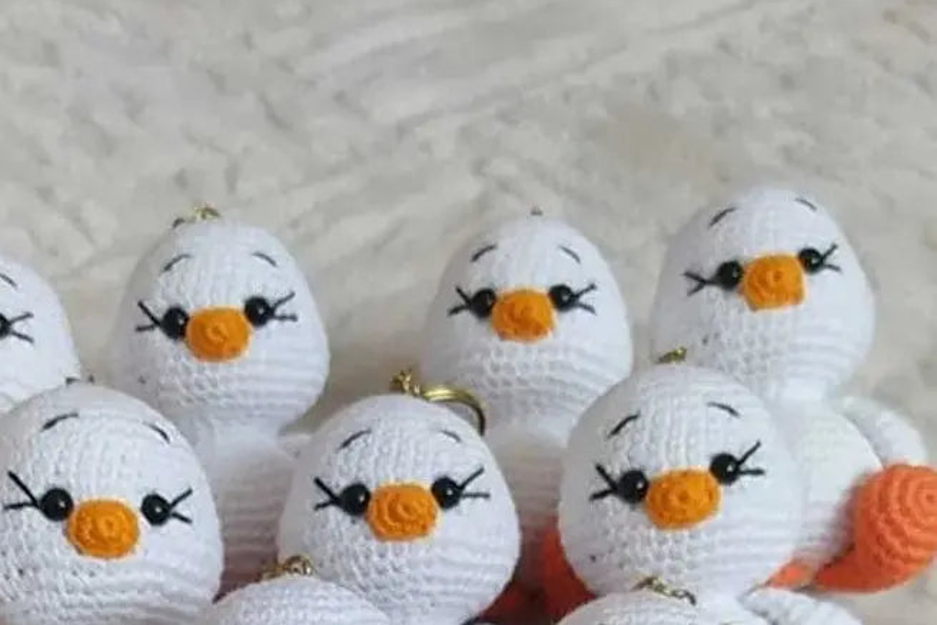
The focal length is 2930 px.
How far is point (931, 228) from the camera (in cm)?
69.5
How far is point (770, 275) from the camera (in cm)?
56.5
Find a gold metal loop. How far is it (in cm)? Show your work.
Position in the image: (439, 396)
Opposite edges: (394, 376), (487, 418)
Apparent size = sqrt((487 - 394)**2 + (418 - 376)**2) = 102 px
Real size ~ 2.0 cm
Depth = focal length * real size / apparent size = 2930 * 2.0 / 102 = 57.5 cm
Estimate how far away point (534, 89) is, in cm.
75.4
